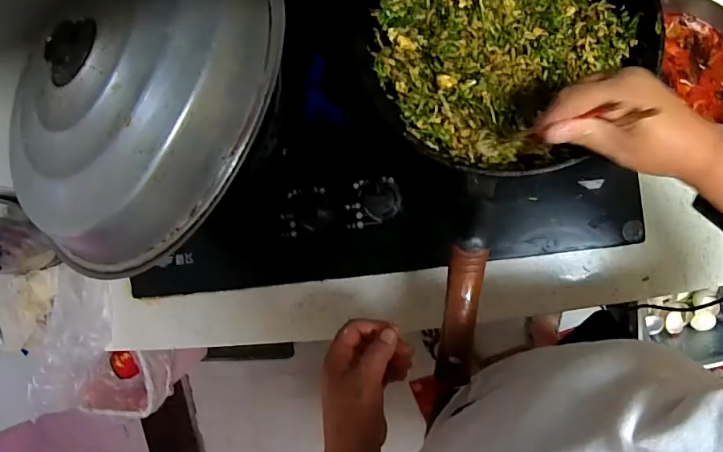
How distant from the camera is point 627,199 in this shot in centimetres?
55.6

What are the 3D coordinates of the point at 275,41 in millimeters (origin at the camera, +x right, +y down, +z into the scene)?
(-88, -165, 430)

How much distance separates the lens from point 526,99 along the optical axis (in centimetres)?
47.6

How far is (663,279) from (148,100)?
619 mm

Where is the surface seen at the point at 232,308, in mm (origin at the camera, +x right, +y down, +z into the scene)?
(-189, 113, 685)

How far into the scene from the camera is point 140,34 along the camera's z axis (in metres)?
0.390

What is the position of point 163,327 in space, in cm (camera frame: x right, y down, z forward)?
(-31.6, 14.7, 71.4)

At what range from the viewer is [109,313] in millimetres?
720

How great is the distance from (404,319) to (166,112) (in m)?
0.386

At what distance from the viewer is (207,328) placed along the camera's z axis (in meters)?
0.701

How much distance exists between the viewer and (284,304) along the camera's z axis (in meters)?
0.663

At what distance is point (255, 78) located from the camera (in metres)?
0.429

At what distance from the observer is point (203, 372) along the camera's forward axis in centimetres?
164.5

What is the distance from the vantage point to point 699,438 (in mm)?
176
